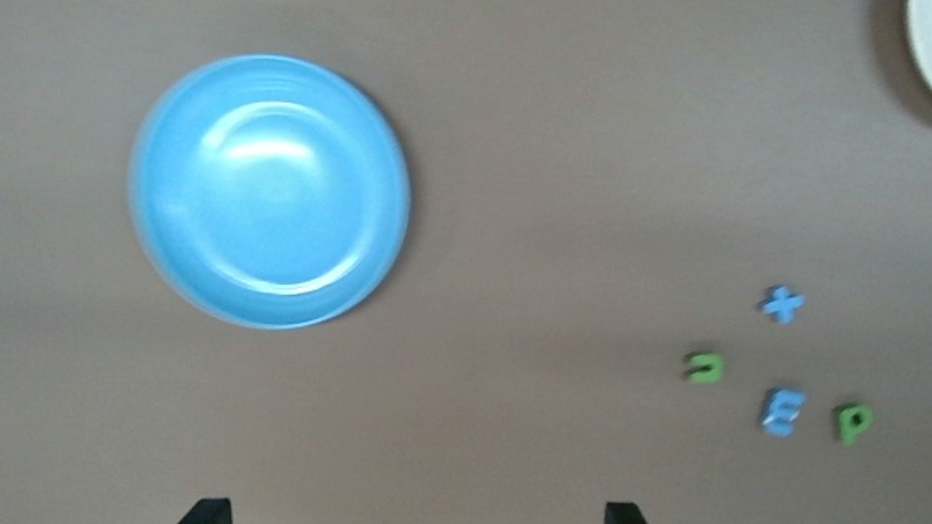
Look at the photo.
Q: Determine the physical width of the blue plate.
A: Looks like 203 mm.
